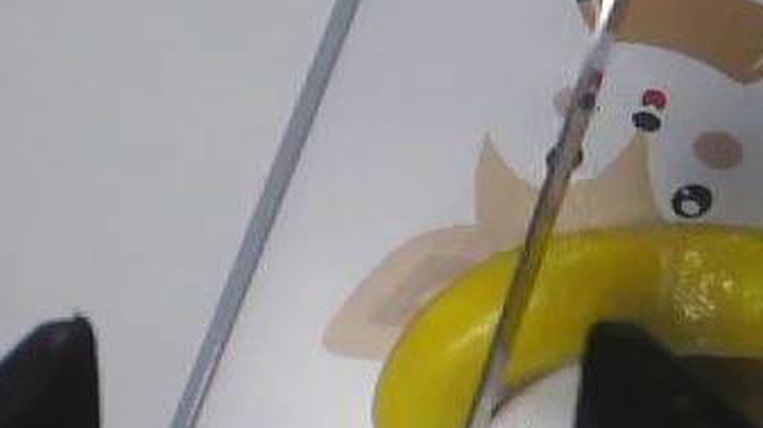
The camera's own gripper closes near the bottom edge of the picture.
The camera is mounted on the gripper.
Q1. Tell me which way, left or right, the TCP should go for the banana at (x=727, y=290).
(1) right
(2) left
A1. 1

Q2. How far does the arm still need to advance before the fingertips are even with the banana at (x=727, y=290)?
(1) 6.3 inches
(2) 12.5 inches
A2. 1

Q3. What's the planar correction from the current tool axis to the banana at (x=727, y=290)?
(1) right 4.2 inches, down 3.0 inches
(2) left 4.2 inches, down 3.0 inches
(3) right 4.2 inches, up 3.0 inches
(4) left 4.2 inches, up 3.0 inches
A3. 1

